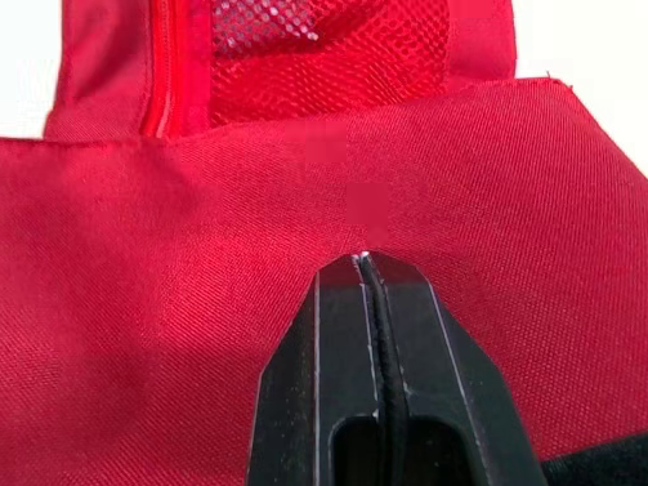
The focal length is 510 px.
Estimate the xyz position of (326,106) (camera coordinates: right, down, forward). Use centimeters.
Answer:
(0.1, -3.6, 13.2)

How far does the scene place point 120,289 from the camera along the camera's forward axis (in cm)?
9.7

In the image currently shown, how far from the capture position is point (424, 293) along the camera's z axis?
0.074 metres

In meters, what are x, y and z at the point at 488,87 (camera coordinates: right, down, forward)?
(0.042, -0.040, 0.129)

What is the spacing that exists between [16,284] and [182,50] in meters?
0.071

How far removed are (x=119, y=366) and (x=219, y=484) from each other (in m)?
0.028

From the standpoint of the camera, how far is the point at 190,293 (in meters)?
0.098

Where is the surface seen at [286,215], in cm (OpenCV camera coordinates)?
(-0.8, -0.6, 10.8)

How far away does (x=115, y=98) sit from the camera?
0.127m

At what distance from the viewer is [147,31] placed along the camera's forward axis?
0.419ft

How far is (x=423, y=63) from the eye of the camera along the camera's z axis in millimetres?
137

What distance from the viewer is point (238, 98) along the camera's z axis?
0.432ft

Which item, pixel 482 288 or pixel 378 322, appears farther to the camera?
pixel 482 288

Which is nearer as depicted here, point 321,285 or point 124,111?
point 321,285

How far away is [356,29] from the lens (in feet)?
0.444

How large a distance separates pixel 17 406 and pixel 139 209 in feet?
0.147

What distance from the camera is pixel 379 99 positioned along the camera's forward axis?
0.442 ft

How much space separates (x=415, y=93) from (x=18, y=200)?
0.102 metres

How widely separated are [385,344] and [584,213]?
0.068 m

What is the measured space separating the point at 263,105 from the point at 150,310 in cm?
6.4
